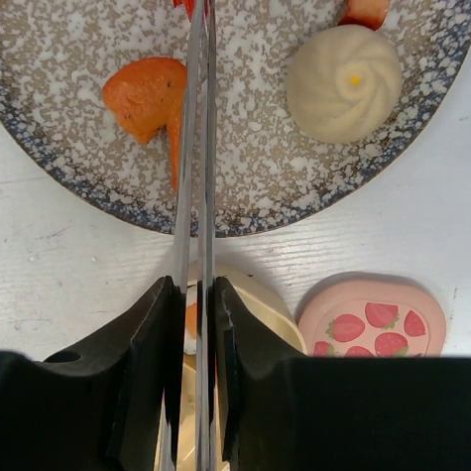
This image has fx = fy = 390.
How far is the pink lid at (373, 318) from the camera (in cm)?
26.5
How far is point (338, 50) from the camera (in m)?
0.187
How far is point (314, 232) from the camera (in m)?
0.252
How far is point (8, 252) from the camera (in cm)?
25.5
